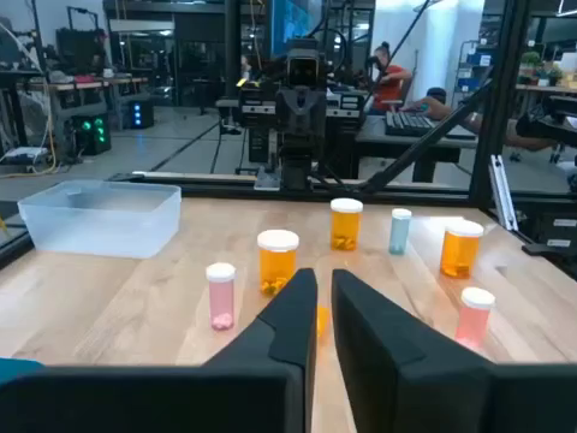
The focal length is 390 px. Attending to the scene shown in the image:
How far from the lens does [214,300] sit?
365 millimetres

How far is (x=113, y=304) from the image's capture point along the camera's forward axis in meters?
0.41

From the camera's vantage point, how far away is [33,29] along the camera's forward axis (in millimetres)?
3844

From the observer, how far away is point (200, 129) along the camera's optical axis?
5.28 metres

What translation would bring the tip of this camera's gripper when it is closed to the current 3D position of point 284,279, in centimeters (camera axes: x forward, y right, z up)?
(32.0, -1.5, -5.0)

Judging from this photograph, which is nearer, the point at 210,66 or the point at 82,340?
the point at 82,340

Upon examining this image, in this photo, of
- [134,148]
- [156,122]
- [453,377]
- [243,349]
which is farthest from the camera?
[156,122]

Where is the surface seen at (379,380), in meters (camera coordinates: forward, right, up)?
(0.067, 0.016, -0.028)

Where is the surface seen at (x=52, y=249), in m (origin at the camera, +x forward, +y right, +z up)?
(0.511, -0.312, -0.044)

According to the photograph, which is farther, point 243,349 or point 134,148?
point 134,148

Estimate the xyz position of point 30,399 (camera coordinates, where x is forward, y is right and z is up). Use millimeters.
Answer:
(36, -24, -17)

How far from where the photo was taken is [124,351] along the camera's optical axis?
341 mm

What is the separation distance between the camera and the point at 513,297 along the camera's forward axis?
0.45 metres

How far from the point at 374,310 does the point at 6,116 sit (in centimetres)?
472.1

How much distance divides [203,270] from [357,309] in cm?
42.8

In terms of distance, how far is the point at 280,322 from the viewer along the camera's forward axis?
0.07 m

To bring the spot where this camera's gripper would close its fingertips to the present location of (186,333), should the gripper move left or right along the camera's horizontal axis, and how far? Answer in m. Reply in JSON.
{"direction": "left", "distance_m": 0.107}

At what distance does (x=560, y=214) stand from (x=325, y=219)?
1.571 feet

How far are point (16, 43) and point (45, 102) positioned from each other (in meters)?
0.55

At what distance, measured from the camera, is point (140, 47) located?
493.8 cm

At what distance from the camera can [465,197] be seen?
769 millimetres

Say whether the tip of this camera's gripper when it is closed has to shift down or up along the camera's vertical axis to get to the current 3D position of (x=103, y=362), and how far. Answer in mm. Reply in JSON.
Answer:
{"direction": "down", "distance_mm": 104}

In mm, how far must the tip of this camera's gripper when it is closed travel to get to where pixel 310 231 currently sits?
506

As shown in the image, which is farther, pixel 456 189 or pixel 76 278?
pixel 456 189

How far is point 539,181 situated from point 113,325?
4165 mm

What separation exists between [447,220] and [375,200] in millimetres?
138

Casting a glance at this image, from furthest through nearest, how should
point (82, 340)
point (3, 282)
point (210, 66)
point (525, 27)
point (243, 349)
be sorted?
point (210, 66) > point (525, 27) > point (3, 282) > point (82, 340) > point (243, 349)
